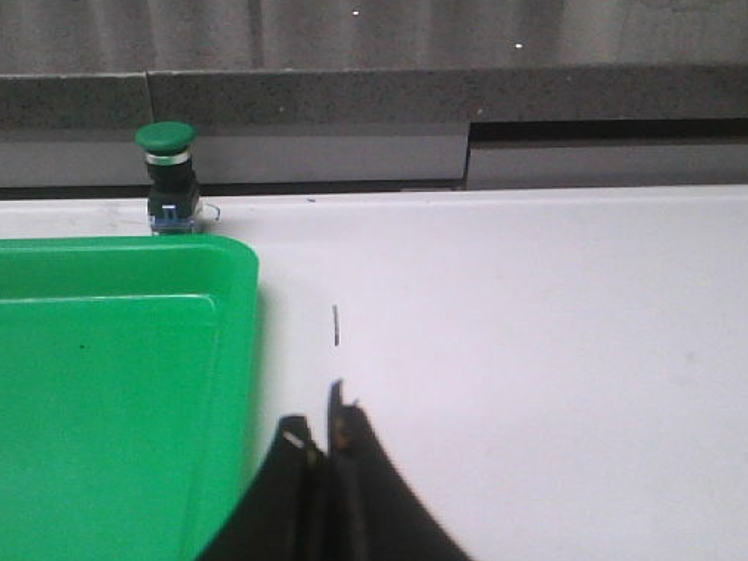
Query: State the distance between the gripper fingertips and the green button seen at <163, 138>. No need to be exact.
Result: 36 centimeters away.
